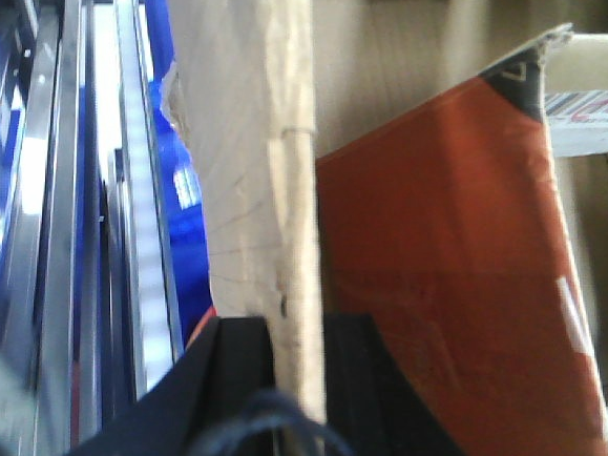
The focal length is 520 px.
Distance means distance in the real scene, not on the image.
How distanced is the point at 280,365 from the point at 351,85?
0.762 ft

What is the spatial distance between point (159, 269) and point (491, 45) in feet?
1.082

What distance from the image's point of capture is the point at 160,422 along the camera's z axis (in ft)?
0.236

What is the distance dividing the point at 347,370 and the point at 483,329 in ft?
0.363

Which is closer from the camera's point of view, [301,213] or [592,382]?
[301,213]

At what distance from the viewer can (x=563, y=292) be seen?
145 mm

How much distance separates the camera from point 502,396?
18.3cm

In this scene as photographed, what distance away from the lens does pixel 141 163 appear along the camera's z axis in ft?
1.778

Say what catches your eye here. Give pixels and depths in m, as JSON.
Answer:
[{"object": "orange-red flat carton", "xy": [440, 288], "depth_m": 0.200}]

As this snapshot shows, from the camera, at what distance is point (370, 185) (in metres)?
0.234

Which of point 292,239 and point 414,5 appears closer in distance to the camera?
point 292,239

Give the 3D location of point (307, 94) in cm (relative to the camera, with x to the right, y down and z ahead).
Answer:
(0.1, -2.2, 8.2)

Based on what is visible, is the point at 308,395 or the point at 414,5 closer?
the point at 308,395

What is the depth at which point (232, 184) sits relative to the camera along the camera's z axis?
0.130 metres

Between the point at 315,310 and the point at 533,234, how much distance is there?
3.50 inches

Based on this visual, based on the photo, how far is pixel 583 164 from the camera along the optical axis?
0.321 meters

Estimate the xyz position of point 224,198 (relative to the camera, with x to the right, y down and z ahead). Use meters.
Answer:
(-0.023, -0.009, 0.147)

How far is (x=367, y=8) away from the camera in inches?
11.87
